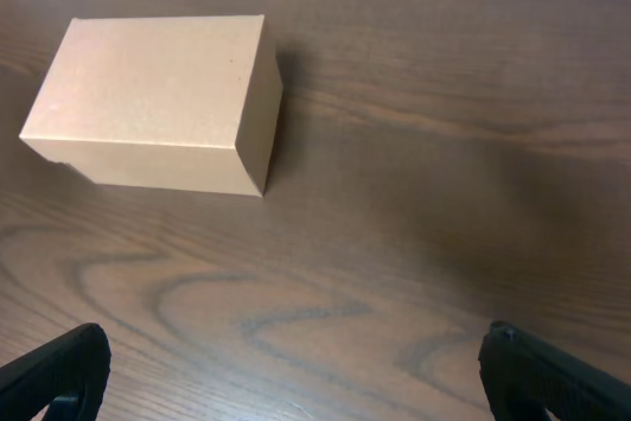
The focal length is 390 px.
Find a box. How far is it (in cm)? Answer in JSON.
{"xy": [153, 114], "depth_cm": 30.7}
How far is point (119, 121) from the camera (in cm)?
31.0
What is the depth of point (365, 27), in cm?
43.6
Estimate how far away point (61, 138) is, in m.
0.314
